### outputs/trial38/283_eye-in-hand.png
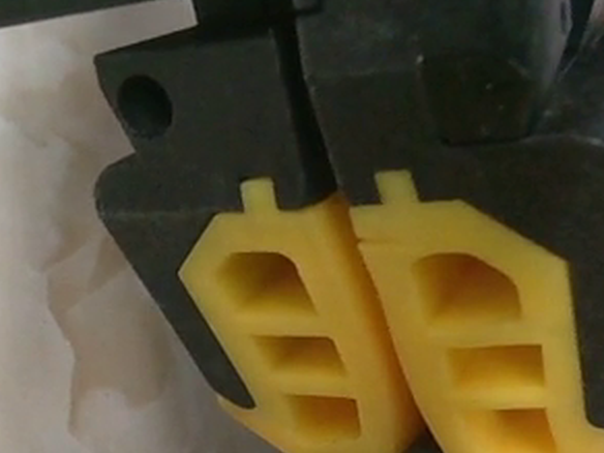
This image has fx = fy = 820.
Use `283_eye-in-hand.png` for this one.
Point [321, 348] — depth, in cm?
Estimated at 9.7 centimetres.
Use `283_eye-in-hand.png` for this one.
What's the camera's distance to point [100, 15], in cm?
About 19.9 centimetres from the camera.
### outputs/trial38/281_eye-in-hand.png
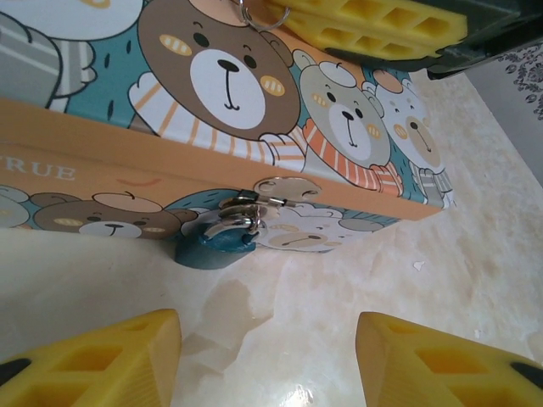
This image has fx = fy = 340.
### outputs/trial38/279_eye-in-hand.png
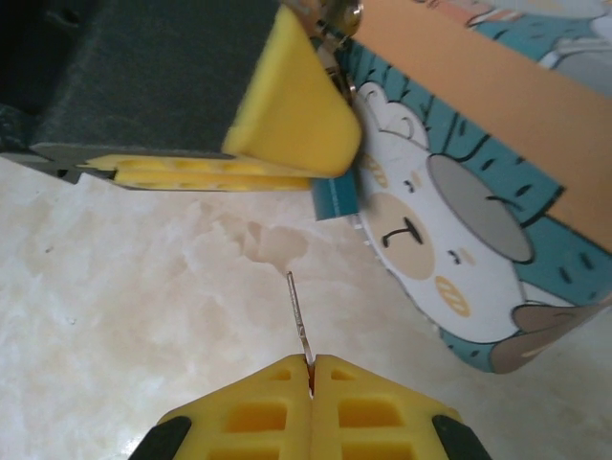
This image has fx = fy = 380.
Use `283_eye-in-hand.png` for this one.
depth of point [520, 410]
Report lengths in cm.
That's 9.4 centimetres.
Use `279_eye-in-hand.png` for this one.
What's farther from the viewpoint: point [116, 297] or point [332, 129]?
Looks like point [116, 297].
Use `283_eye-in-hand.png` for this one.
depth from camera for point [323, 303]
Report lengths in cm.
Point [323, 303] sits about 8.7 centimetres away.
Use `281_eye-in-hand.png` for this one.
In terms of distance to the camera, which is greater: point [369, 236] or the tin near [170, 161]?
The farther one is point [369, 236].
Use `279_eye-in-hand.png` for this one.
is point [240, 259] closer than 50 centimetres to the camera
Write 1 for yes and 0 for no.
1
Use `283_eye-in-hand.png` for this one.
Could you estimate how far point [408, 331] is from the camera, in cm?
The depth is 8.5 centimetres.
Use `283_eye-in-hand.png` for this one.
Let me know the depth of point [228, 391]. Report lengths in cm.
I'd estimate 10.4 centimetres.
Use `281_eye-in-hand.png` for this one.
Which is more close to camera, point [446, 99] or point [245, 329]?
Point [245, 329] is in front.
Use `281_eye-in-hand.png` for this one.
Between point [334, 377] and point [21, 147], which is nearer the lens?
Point [21, 147] sits closer.
